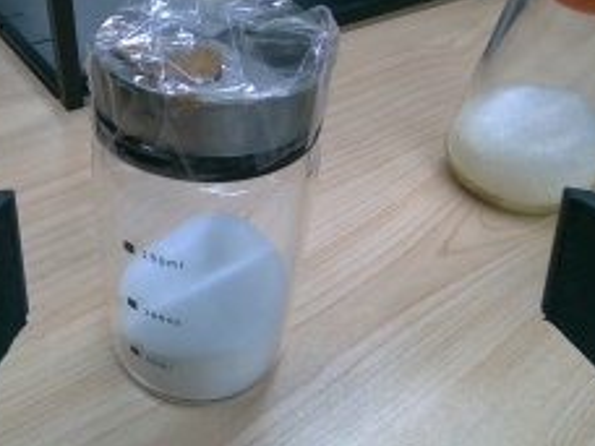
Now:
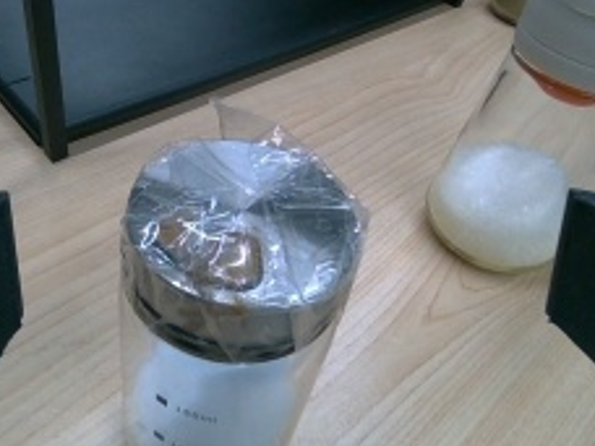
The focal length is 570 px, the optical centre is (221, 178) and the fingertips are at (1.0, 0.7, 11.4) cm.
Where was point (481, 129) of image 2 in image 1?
[502, 63]
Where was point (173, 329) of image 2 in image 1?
[130, 141]
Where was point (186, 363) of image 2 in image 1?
[154, 202]
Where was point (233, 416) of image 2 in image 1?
[203, 258]
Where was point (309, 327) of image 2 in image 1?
[273, 145]
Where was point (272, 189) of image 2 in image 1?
[243, 23]
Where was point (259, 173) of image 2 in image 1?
[232, 13]
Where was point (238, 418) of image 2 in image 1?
[209, 262]
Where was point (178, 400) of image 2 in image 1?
[144, 243]
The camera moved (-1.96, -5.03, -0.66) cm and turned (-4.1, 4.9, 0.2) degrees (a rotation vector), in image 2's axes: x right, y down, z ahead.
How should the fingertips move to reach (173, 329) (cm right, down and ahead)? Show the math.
In image 1: (130, 141)
Lens distortion: small
Without the rotation = (130, 141) rotated by (4.1, -4.9, -0.2) degrees = (78, 99)
Parallax in y = 99 − 329 = -230 px
Pixels from centre = 99 − 178 = -79 px
Depth = (focal length × move down − pixels from centre × move ahead) ÷ parallax = (570 × (-5.03) − (-79) × (-0.66)) ÷ (-230) = (-2867.1 − 52.14) ÷ (-230) = -2919.24 ÷ (-230) = 12.7 cm
Right of the camera = (x − centre x) × depth ÷ focal length = (173 − 221) × 12.7 ÷ 570 = -1.1 cm
Down from the camera = (y − centre y) × depth ÷ focal length = (329 − 178) × 12.7 ÷ 570 = 3.4 cm
From the fingertips = (right, down, depth) − fingertips = (-1.1, 3.4, 12.7) − (1.0, 0.7, 11.4) = (-2.1, 2.7, 1.3) cm
Would the fingertips close on that exact spot? no
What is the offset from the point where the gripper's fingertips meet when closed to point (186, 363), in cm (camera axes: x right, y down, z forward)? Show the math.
In image 1: (154, 202)
Lens distortion: small
Without the rotation = (154, 202) rotated by (4.1, -4.9, -0.2) degrees = (104, 162)
Parallax in y = 162 − 363 = -201 px
Pixels from centre = 162 − 178 = -16 px
Depth = (focal length × move down − pixels from centre × move ahead) ÷ parallax = (570 × (-5.03) − (-16) × (-0.66)) ÷ (-201) = (-2867.1 − 10.56) ÷ (-201) = -2877.66 ÷ (-201) = 14.3 cm
Right of the camera = (x − centre x) × depth ÷ focal length = (186 − 221) × 14.3 ÷ 570 = -0.9 cm
Down from the camera = (y − centre y) × depth ÷ focal length = (363 − 178) × 14.3 ÷ 570 = 4.6 cm
From the fingertips = (right, down, depth) − fingertips = (-0.9, 4.6, 14.3) − (1.0, 0.7, 11.4) = (-1.9, 3.9, 2.9) cm
Would the fingertips close on that exact spot? no
